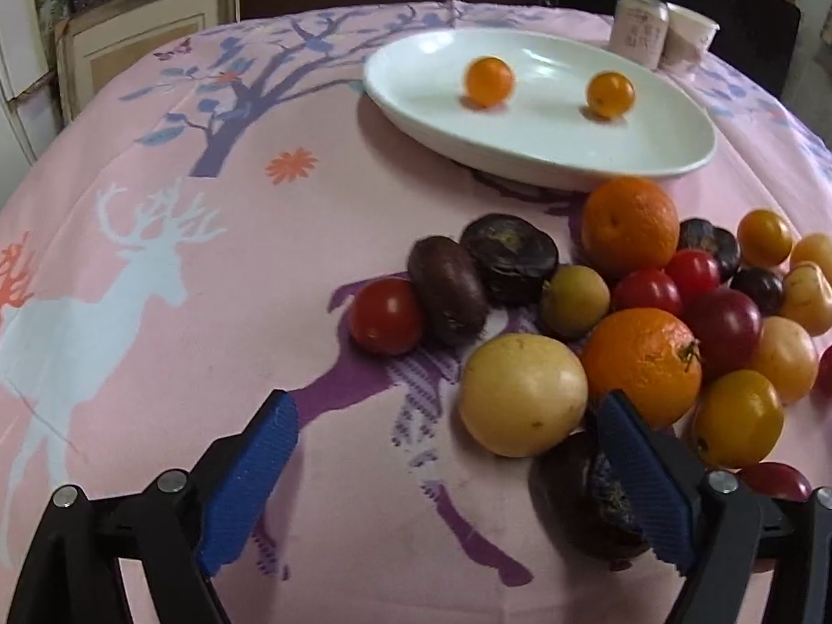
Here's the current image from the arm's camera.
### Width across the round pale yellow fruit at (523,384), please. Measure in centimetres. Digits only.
3.9

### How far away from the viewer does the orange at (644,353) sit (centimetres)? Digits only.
12.2

